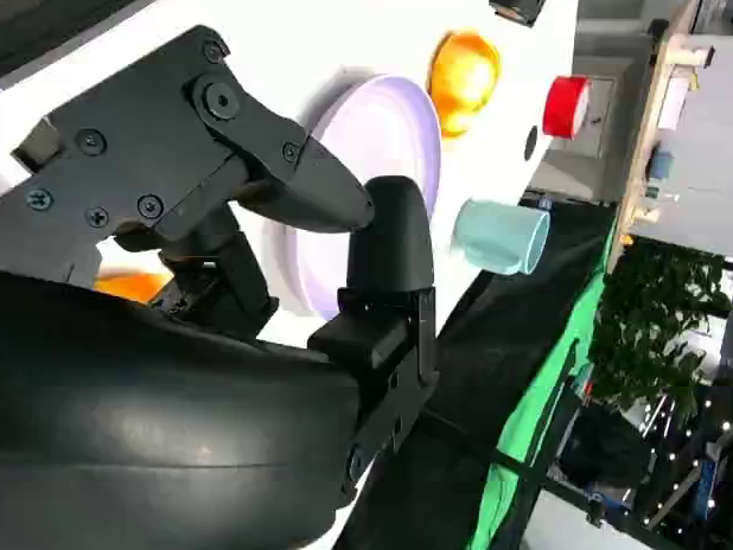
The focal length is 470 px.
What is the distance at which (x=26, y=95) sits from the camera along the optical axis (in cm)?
17.2

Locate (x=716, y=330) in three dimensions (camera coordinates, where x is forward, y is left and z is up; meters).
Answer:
(4.220, -3.214, -0.508)

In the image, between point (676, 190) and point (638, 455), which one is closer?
point (676, 190)

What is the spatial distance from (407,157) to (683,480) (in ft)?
19.183

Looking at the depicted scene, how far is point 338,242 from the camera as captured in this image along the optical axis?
0.359 metres

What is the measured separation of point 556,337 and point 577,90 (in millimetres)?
493

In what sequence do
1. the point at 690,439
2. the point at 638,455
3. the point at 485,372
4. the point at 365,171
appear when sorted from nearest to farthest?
the point at 365,171, the point at 485,372, the point at 638,455, the point at 690,439

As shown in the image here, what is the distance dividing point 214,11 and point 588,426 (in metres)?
3.549

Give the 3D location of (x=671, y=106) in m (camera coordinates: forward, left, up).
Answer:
(1.815, -1.202, 0.667)

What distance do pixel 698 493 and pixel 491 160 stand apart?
5485 millimetres

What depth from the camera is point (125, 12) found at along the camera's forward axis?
0.199m

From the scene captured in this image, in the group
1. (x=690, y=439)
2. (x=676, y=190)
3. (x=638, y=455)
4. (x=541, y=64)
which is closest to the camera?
(x=541, y=64)

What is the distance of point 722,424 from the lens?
14.811 feet

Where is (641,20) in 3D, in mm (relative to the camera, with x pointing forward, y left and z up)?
(1772, -1054, 980)

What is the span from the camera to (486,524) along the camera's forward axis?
0.823 m

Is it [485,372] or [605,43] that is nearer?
[485,372]

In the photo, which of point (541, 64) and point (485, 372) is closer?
point (541, 64)

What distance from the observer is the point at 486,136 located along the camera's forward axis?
1.844 ft

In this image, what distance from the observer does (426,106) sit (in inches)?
14.59

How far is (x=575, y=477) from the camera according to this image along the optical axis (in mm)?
3188

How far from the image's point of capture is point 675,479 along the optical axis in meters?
4.788

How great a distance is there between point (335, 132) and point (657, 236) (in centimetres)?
258.7

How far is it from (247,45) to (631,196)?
7.060ft
